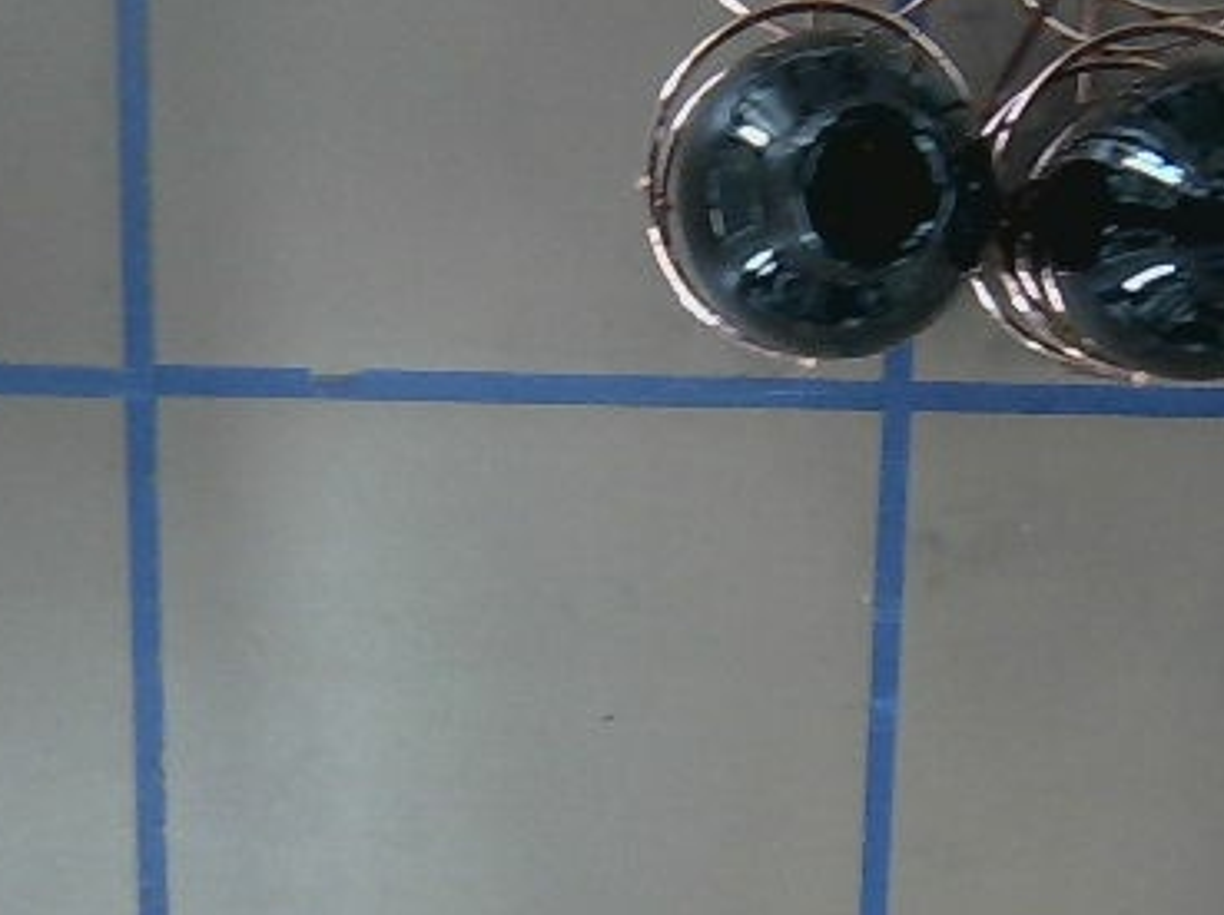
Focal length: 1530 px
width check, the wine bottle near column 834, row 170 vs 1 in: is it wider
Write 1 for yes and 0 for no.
1
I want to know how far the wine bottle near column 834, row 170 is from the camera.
Looks like 24.1 cm.
